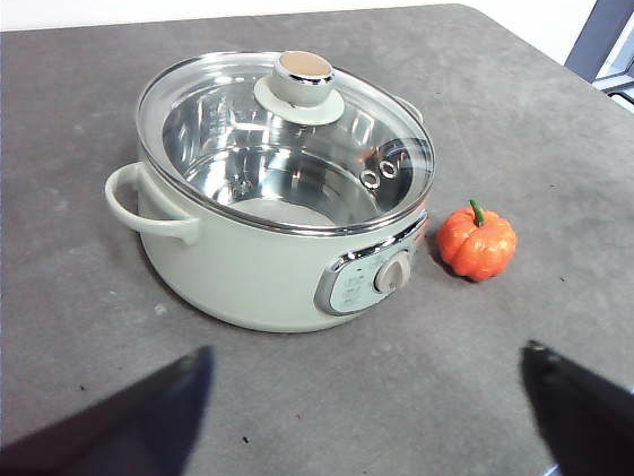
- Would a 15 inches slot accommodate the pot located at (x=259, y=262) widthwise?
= yep
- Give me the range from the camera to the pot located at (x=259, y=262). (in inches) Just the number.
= 14.3
